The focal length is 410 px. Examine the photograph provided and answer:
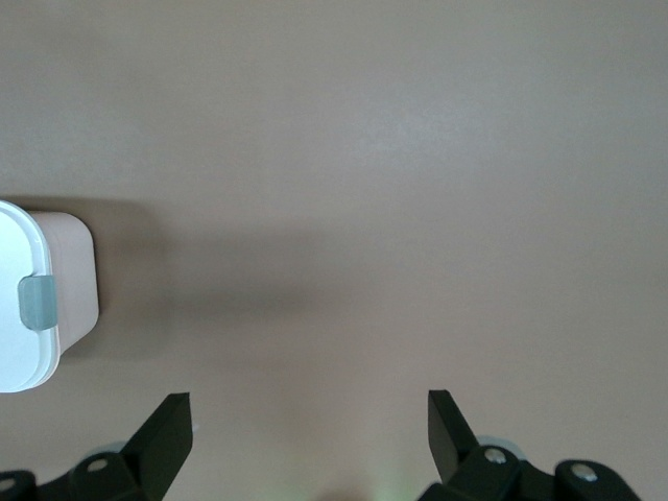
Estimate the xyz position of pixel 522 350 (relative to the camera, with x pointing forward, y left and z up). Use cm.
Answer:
(62.9, -29.1, -15.3)

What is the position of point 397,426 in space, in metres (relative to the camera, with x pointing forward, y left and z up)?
(0.660, -0.099, -0.286)

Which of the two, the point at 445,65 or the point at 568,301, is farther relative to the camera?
the point at 568,301

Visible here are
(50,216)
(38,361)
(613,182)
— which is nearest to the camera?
(38,361)

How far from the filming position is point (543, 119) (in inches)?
22.13

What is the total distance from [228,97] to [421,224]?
33.2 centimetres

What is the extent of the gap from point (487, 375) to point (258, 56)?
588 mm

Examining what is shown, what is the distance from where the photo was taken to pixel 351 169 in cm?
58.3

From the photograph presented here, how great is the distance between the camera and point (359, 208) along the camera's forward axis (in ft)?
1.947

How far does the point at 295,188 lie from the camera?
0.591 meters

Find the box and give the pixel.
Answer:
(32, 303)

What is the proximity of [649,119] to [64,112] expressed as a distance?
83.1 cm

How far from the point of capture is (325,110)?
22.38 inches

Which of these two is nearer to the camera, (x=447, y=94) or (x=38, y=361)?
(x=38, y=361)

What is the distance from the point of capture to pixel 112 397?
662 mm

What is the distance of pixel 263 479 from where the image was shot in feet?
2.249

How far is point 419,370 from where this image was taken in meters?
0.640

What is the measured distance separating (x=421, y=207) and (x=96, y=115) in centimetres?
48.9
